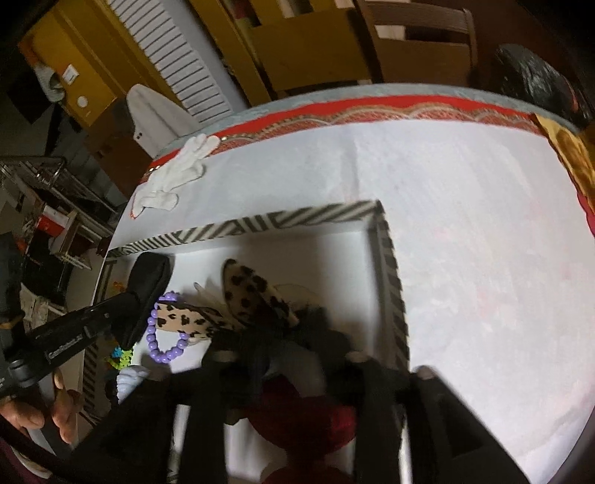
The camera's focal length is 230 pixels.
Prompt: Looking at this photo, is the point at 92,226 farther from the camera than the point at 155,160? Reply YES or NO.
Response: YES.

Prompt: From where this photo was taken, how far away is the point at 457,263 in centimetres?
Response: Around 13.7 cm.

Prompt: Depth reading at the point at 292,204 in centimetres?
Response: Around 21.2 cm.

